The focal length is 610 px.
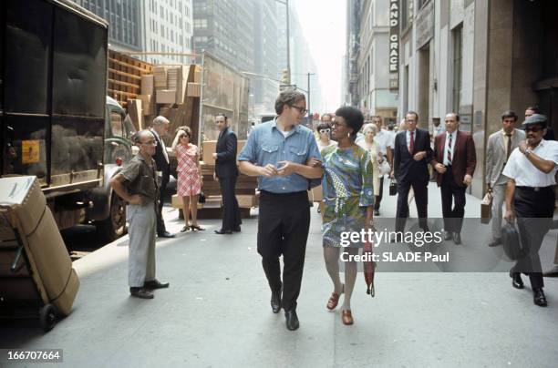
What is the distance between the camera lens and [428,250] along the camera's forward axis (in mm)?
8383

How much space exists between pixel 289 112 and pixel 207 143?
697 centimetres

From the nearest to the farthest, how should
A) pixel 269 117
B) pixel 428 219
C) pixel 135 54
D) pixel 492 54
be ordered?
pixel 428 219 < pixel 492 54 < pixel 135 54 < pixel 269 117

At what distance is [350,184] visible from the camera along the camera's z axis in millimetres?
5145

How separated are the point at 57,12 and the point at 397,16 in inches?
1047

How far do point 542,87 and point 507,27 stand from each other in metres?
1.53

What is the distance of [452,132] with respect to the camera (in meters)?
8.71

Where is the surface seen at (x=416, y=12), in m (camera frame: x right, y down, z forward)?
(5.42, -6.78, 23.97)

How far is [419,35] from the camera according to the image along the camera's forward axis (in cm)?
2312

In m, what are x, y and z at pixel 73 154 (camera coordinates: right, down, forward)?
(-2.66, -0.38, 7.86)

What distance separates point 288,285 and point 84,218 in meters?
4.51

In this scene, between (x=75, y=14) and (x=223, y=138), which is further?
(x=223, y=138)

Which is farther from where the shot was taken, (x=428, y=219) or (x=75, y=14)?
(x=428, y=219)

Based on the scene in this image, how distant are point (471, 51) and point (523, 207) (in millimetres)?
9480

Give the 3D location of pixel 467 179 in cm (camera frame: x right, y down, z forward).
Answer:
(259, -6, 836)

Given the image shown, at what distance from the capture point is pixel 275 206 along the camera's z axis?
503cm

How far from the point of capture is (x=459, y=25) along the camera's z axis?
16.3m

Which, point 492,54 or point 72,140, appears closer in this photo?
point 72,140

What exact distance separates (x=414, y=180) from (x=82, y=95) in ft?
15.5

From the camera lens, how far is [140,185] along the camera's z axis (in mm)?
6035

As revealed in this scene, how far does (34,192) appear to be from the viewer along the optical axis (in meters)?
4.96

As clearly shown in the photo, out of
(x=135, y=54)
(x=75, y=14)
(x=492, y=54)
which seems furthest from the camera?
(x=135, y=54)

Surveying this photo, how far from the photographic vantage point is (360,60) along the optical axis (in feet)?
249
